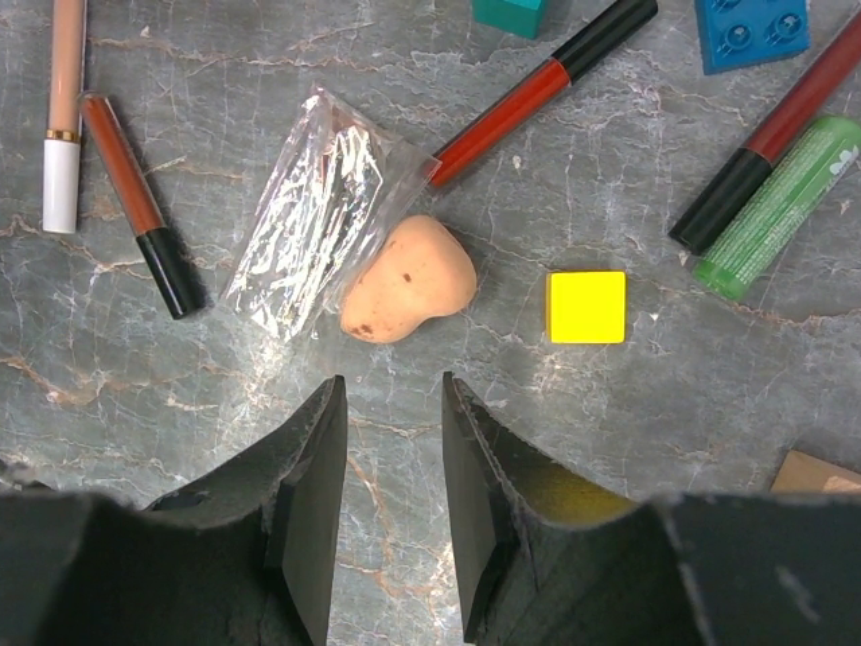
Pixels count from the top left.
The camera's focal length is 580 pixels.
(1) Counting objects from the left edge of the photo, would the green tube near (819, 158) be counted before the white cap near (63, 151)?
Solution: no
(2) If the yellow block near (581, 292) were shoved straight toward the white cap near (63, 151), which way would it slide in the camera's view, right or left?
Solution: left
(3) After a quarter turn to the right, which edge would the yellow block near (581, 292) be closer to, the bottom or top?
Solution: bottom
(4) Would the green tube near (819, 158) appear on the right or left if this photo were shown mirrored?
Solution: left
